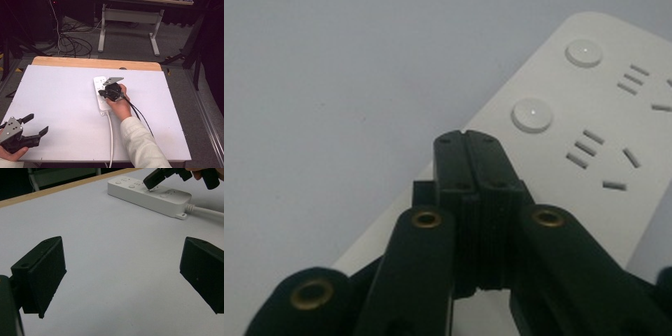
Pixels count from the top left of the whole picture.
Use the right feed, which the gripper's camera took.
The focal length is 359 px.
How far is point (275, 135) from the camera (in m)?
0.17
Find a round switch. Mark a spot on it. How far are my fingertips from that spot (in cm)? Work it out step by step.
Where the fingertips would meet: at (453, 159), depth ≈ 11.2 cm
Round switch: at (530, 114), depth ≈ 13.5 cm
Ahead = object depth - fingertip depth = 13.5 - 11.2 = 2.3 cm
Right of the fingertips ≈ 3.1 cm
Down from the fingertips ≈ -1.5 cm
Distance = √(ahead² + right² + down²) = √(2.3² + 3.1² + (-1.5)²) = 4.1 cm
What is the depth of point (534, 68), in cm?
15.0
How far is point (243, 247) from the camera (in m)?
0.14
